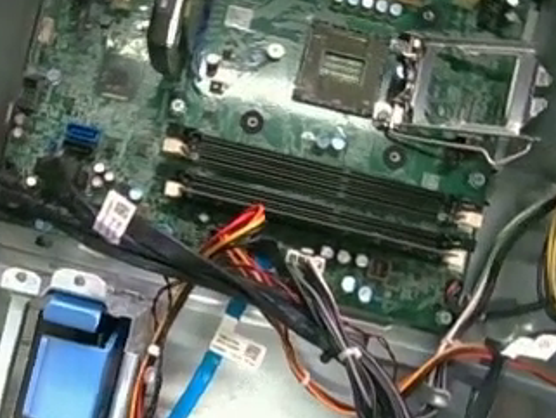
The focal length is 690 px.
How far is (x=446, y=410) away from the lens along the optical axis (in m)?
0.329

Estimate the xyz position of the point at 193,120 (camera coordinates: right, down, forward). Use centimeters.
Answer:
(-4.4, -4.5, 35.6)

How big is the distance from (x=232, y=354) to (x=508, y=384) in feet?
0.373

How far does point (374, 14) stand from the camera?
371 mm

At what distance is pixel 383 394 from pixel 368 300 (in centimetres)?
7.1

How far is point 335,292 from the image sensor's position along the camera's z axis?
353mm

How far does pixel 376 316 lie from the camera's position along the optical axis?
1.180 ft

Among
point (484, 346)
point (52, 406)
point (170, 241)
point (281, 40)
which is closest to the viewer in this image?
point (52, 406)

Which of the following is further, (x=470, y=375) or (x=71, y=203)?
(x=470, y=375)

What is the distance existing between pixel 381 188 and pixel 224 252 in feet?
0.331

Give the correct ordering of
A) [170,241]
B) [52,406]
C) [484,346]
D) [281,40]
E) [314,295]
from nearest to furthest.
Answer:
[52,406]
[170,241]
[314,295]
[484,346]
[281,40]

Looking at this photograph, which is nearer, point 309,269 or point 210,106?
point 309,269

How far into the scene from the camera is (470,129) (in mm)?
352

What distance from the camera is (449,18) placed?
37.5 centimetres

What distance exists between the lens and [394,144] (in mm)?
367

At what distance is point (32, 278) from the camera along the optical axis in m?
0.202

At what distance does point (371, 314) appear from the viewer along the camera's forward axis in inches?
14.12

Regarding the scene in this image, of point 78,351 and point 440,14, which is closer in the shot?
point 78,351

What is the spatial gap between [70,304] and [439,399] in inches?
7.58

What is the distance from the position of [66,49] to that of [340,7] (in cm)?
14.2

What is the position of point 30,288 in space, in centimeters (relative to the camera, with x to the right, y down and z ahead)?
(-7.5, 2.4, 20.1)

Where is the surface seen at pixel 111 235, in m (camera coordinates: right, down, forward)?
(-0.068, 0.011, 0.277)

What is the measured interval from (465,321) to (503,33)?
14.8 cm
